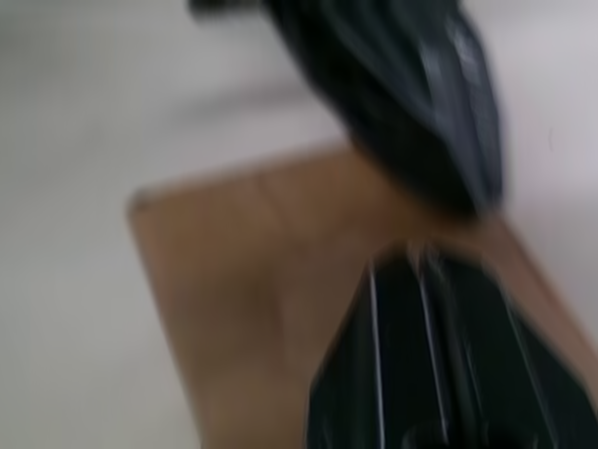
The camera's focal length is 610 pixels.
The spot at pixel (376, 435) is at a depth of 58 millimetres.
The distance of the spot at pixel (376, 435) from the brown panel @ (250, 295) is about 50 millimetres.
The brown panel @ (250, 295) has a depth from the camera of 105 millimetres.
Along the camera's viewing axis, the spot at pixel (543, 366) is 65 millimetres out.
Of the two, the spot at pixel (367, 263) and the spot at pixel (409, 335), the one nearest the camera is the spot at pixel (409, 335).
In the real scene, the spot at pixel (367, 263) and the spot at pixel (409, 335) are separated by 39 millimetres, point to point.
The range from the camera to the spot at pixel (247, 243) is 110 millimetres.
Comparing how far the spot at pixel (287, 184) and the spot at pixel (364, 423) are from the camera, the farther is the spot at pixel (287, 184).
